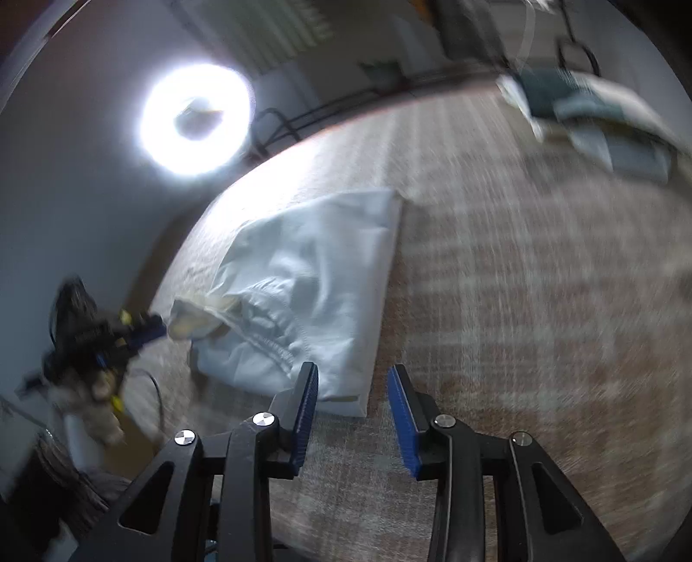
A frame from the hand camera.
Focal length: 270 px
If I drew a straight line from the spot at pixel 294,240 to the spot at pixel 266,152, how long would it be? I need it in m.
1.019 m.
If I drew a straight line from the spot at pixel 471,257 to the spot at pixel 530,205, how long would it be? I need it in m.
0.078 m.
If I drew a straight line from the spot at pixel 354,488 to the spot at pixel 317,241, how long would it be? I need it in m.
0.200 m.
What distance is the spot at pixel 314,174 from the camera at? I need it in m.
0.365 m.
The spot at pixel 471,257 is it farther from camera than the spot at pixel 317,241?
No.
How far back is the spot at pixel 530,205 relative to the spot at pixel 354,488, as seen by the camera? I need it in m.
0.027 m.
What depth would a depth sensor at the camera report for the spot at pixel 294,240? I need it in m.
0.253 m.
